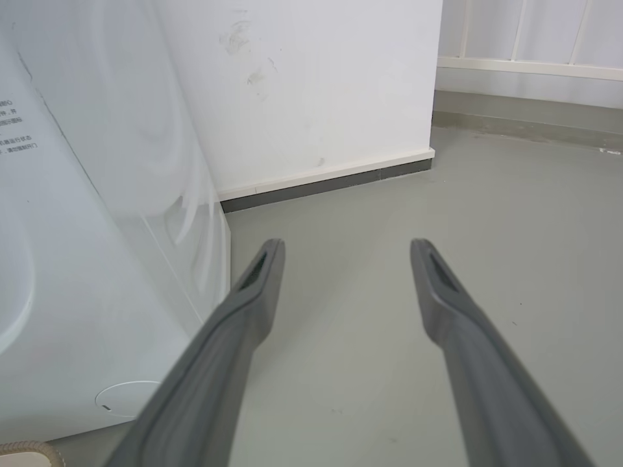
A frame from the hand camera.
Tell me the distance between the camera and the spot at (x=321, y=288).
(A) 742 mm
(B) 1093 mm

(A)

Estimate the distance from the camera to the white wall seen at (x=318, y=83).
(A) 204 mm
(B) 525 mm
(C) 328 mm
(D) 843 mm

(D)

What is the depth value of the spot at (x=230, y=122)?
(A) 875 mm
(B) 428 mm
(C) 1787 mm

(A)

